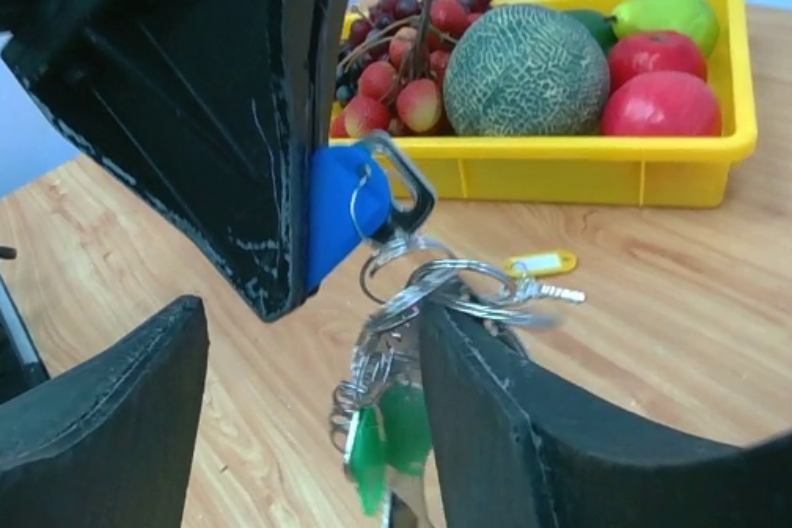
Question: If you cut out the blue tag located at <341, 164> and the yellow tag located at <549, 263> and pasted them in a row reversing their left-to-right order, which would be leftmost, the blue tag located at <341, 164> or the yellow tag located at <549, 263>?
Answer: the yellow tag

Question: If a gradient fades the image to black at its top edge, which of the yellow tag located at <549, 263> or the blue tag located at <341, 164> would be dimmed more?
Answer: the blue tag

Question: If objects in the photo were listed from top to bottom, which of the melon located at <527, 71> or the blue tag located at <341, 164> would come earlier?
Answer: the melon

Question: If the yellow tag located at <549, 263> slid into the blue tag located at <341, 164>, which way would the blue tag located at <341, 164> get knocked from the camera's view, left or right?
Answer: left

Question: Is the melon located at <527, 71>'s pixel x-coordinate greater than half the image width?
Answer: yes

